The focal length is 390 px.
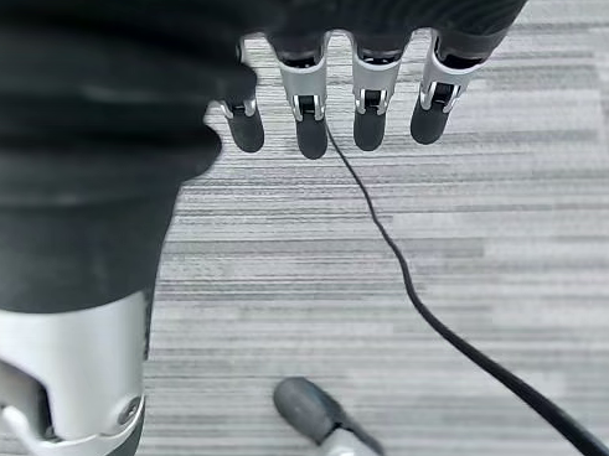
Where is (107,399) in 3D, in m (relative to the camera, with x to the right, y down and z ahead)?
(-0.044, 0.038, 0.086)

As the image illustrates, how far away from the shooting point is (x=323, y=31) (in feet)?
0.26

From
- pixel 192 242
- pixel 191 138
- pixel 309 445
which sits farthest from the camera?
pixel 192 242

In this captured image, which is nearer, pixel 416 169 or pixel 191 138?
pixel 191 138

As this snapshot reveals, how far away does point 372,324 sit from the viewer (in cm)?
61.9

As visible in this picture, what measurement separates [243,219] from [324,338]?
0.781ft

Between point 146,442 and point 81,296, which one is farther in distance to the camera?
point 146,442

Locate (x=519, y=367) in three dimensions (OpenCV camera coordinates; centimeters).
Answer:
(31.5, 20.6, 58.3)

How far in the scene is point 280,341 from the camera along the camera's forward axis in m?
0.62

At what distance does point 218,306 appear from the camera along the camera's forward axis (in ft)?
2.07

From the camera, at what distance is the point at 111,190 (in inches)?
2.06

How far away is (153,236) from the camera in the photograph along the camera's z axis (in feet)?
0.21

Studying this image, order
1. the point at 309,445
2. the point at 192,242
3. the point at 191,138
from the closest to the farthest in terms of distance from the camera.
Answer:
the point at 191,138 < the point at 309,445 < the point at 192,242

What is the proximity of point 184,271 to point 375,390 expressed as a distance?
35.8 centimetres

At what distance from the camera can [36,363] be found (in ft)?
0.21

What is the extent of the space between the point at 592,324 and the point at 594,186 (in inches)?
8.63

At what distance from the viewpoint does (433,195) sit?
0.65 metres

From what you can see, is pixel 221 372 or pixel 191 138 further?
pixel 221 372

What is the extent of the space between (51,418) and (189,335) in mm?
582

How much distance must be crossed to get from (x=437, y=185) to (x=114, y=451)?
621mm

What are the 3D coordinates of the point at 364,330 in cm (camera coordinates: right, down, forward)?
(9.4, 16.2, 61.7)

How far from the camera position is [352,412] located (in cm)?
59.1

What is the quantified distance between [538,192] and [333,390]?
1.499 feet
